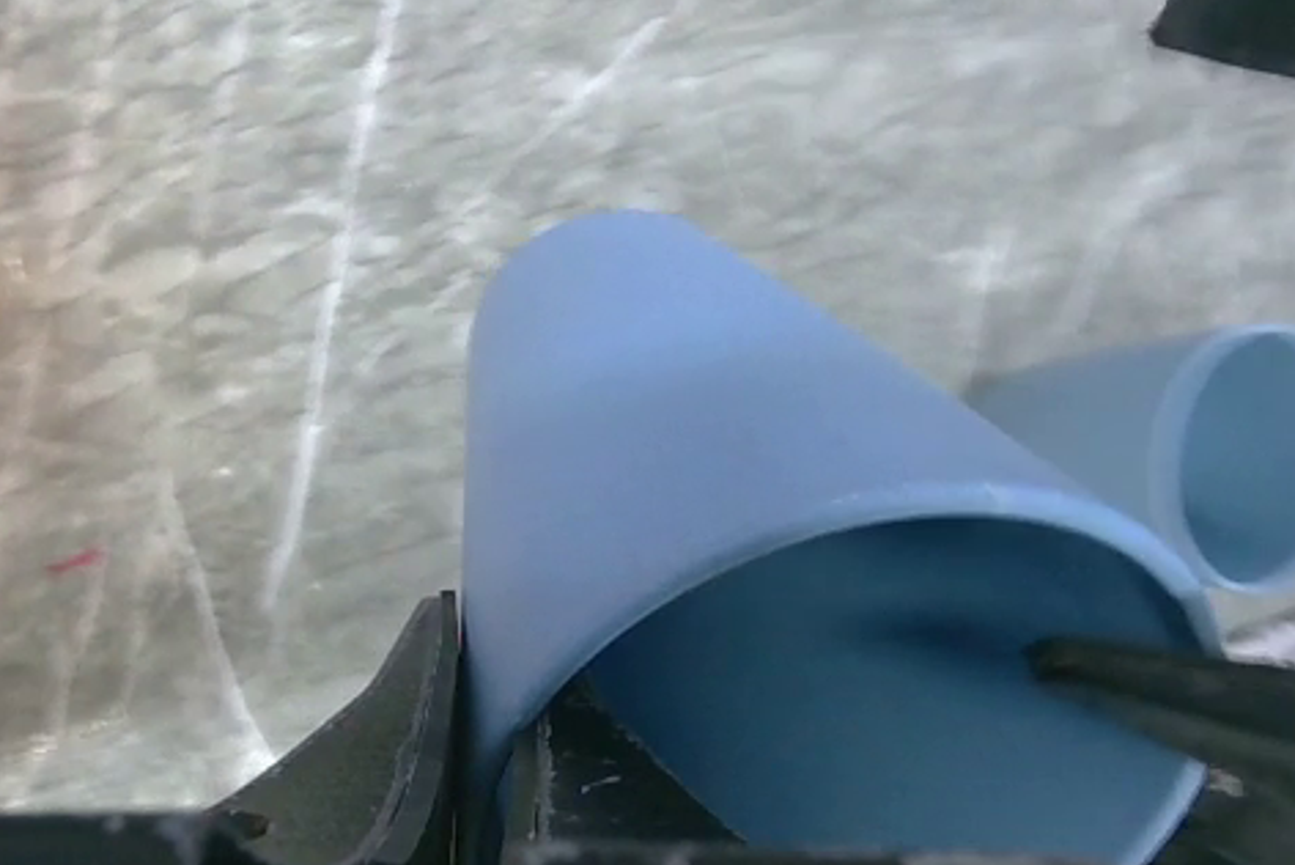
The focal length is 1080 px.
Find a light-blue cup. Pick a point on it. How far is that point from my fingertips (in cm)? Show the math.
Where the fingertips would meet: pixel (504, 634), depth ≈ 14.9 cm
Light-blue cup: pixel (640, 525), depth ≈ 10.6 cm
Ahead = object depth - fingertip depth = 10.6 - 14.9 = -4.3 cm
Right of the fingertips ≈ 1.5 cm
Down from the fingertips ≈ -1.6 cm
Total distance = √(ahead² + right² + down²) = √((-4.3)² + 1.5² + (-1.6)²) = 4.8 cm
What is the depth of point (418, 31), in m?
0.325
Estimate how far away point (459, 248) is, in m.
0.334
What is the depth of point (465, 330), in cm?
33.8
